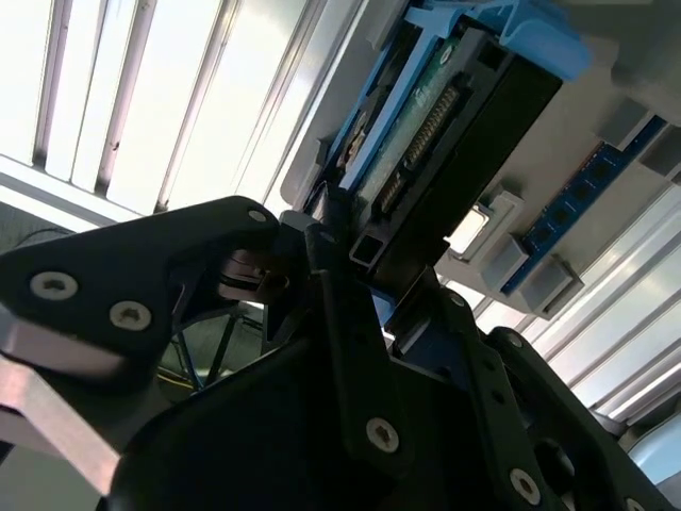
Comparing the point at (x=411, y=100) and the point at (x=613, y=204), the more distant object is the point at (x=613, y=204).
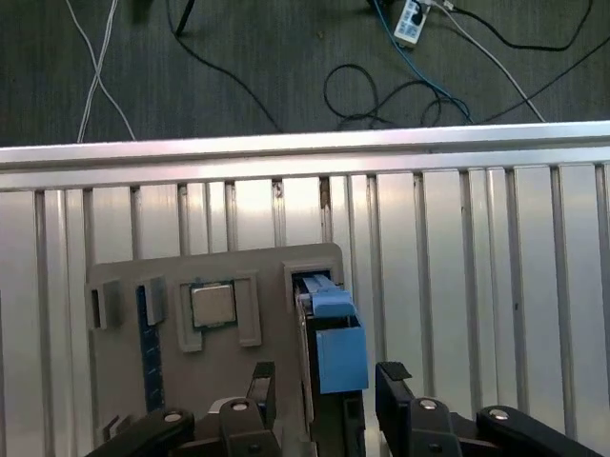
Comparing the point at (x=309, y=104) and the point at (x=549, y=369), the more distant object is the point at (x=309, y=104).
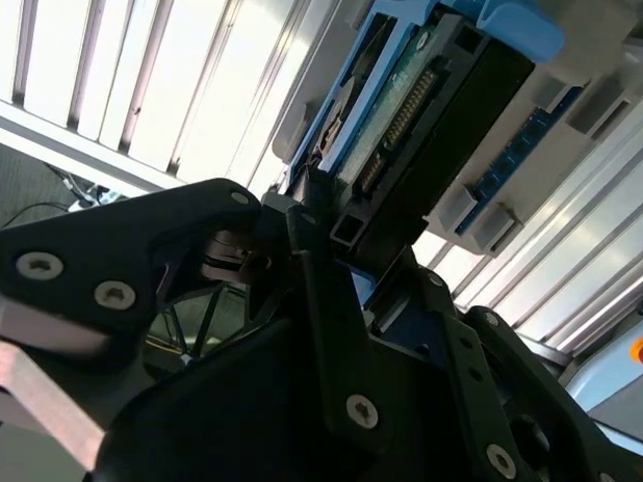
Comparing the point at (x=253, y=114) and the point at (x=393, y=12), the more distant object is the point at (x=253, y=114).
